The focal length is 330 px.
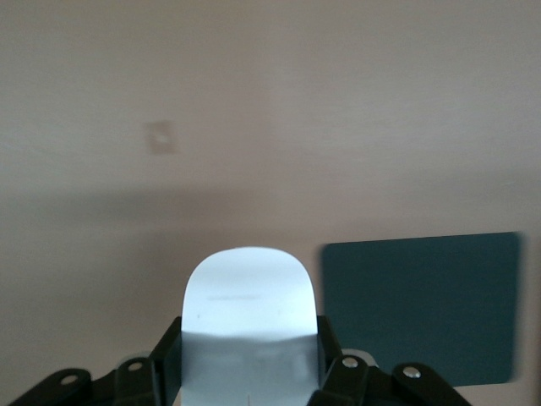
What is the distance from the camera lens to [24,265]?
0.303 metres

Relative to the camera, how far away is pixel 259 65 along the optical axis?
28.2 cm

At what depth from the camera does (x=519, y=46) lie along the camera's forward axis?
28.9 cm

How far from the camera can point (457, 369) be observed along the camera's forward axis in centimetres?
33.6

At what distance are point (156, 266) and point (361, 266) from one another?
195 millimetres

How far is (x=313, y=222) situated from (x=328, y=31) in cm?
16.7

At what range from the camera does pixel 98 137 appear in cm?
28.7

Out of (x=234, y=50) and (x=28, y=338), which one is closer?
(x=234, y=50)

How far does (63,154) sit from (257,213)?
0.180 m

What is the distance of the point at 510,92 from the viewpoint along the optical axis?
295mm

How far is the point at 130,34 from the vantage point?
0.274 metres

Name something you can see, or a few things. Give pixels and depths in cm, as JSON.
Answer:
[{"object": "mouse", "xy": [250, 287], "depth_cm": 14.5}]

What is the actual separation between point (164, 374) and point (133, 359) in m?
0.013

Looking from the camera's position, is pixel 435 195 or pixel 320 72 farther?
pixel 435 195

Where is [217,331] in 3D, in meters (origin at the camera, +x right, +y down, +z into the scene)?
(-0.024, 0.053, 0.140)

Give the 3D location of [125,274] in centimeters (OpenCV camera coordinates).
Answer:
(-13.9, 6.4, 30.7)

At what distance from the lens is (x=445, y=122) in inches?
11.69

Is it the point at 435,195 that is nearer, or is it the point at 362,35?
the point at 362,35
